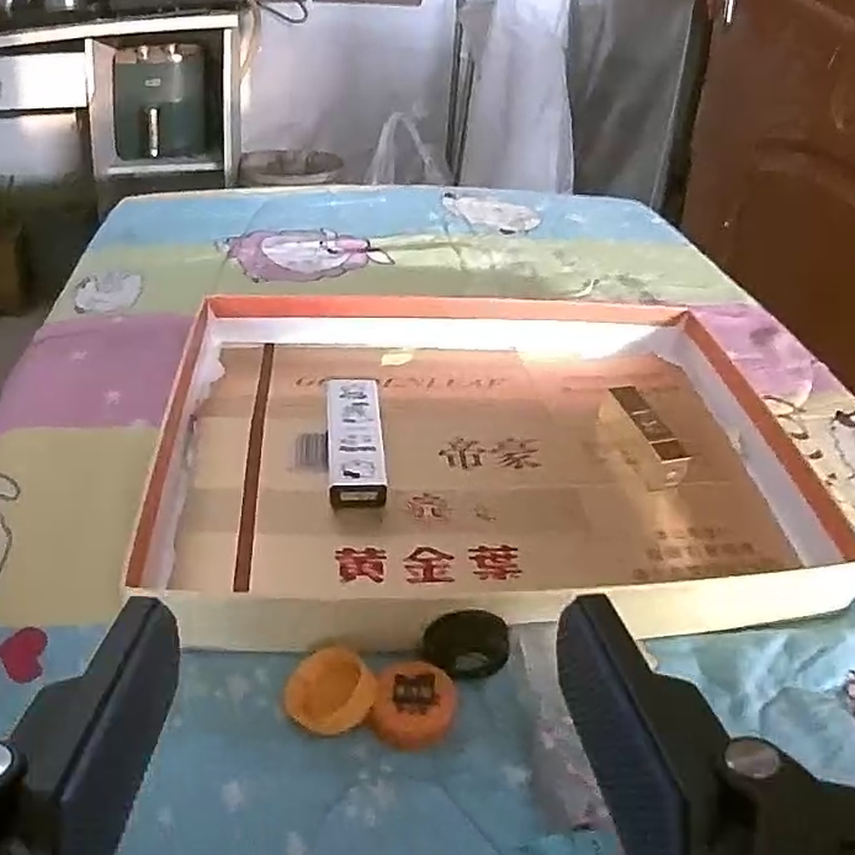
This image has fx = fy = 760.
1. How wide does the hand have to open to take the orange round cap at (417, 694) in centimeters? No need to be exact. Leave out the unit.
3
